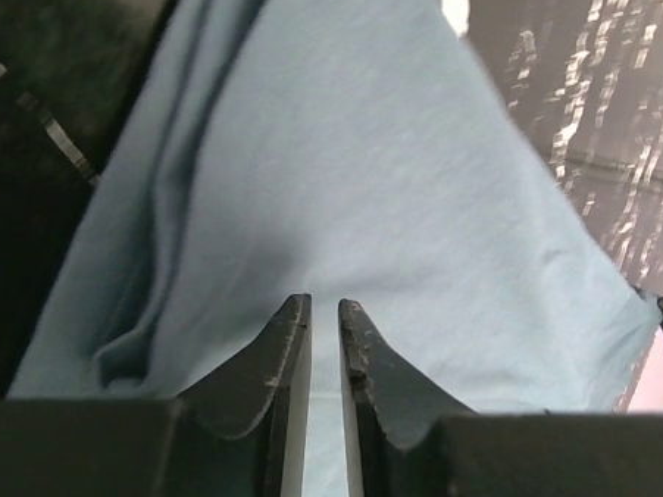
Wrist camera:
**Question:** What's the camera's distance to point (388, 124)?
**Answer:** 16.6cm

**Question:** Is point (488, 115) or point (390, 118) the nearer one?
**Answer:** point (390, 118)

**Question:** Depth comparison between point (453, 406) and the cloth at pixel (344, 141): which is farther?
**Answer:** the cloth at pixel (344, 141)

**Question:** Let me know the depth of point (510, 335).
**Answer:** 28.8cm

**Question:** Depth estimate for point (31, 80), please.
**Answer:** 9.7cm

